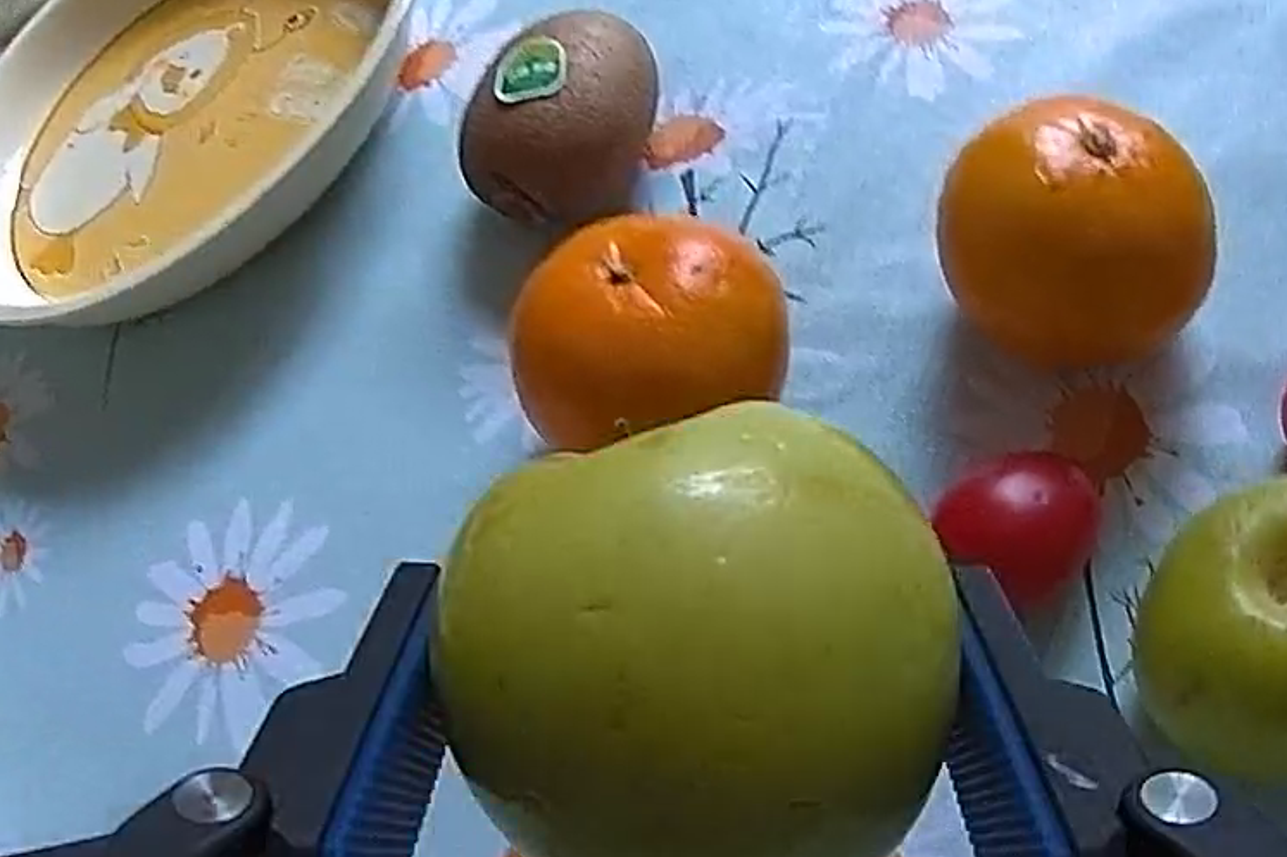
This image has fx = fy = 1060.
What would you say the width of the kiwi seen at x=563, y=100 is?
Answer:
About 44 millimeters, judging by the image.
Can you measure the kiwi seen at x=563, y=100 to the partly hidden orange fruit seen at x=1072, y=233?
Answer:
Best guess: 124 millimeters.
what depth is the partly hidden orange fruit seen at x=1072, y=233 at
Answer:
The partly hidden orange fruit seen at x=1072, y=233 sits about 187 millimeters away.
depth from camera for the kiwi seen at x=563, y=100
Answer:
About 249 millimeters.
